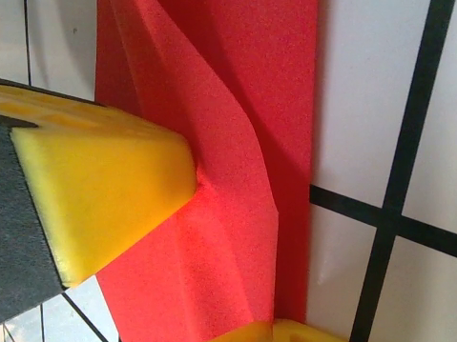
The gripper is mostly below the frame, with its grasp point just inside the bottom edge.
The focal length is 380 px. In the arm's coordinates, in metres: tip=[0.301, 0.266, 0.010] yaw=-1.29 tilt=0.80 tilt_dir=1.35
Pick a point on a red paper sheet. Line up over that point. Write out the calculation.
Red paper sheet: pixel (197, 279)
Where the gripper would land: (278, 337)
Error right in the picture: about -0.026 m
Error up in the picture: about 0.011 m
Picture right, in the arm's axes = (cos(yaw), sin(yaw)) = (cos(-1.29), sin(-1.29)) = (0.277, -0.961)
Picture up, in the arm's axes = (-sin(yaw), cos(yaw)) = (0.961, 0.277)
Move = error right * picture right + error up * picture up = -0.026 * (0.277, -0.961) + 0.011 * (0.961, 0.277) = (0.003, 0.028) m
New position = tip + move = (0.301, 0.266) + (0.003, 0.028) = (0.304, 0.294) m
Distance to move = sqrt(0.003^2 + 0.028^2) = 0.028 m
Lined up to begin with (within 0.02 m)? 0.028 >= 0.02, so no
